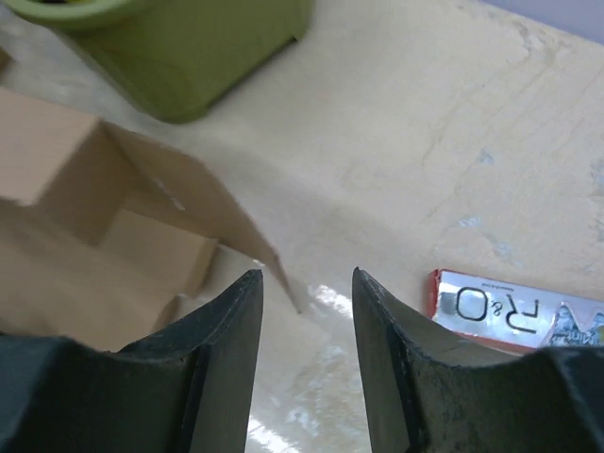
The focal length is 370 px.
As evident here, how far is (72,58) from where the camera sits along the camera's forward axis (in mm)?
437

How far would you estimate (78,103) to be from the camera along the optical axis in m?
0.419

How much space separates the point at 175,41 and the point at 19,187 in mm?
176

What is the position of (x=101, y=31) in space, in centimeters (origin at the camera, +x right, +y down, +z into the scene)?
(-14.3, -13.8, 25.2)

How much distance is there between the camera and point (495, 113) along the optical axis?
1.228 ft

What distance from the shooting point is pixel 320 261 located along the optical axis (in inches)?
13.66

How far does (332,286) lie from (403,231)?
0.084m

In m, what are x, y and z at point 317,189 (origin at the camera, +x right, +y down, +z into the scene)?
(0.008, -0.042, 0.367)

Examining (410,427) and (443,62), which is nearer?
(410,427)

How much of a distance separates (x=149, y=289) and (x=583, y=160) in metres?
0.434

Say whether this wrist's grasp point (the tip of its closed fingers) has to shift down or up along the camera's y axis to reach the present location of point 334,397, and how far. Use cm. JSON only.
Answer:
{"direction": "down", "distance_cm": 12.3}

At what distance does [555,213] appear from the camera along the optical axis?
342 millimetres

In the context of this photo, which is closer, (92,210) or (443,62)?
(92,210)

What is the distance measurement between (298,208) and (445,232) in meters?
0.141

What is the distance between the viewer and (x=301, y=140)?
1.258ft

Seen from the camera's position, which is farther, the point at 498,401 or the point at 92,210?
the point at 92,210

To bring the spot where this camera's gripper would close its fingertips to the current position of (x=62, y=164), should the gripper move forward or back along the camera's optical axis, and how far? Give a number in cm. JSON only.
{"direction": "forward", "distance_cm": 3.0}

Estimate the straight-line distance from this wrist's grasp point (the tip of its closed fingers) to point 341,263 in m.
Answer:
0.198

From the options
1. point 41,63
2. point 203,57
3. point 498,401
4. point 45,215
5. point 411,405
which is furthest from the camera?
point 41,63

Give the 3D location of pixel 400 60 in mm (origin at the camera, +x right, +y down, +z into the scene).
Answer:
(99, -186, 401)

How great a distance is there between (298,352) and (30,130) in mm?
249

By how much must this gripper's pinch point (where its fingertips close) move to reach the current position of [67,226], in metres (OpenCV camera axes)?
(-0.127, -0.021, 0.045)

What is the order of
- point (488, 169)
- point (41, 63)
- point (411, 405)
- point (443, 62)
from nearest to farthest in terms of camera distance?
1. point (411, 405)
2. point (488, 169)
3. point (443, 62)
4. point (41, 63)

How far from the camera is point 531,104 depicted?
1.228 ft

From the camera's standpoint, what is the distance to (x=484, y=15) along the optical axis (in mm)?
408

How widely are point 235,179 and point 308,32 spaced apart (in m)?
0.194

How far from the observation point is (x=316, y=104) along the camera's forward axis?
394mm
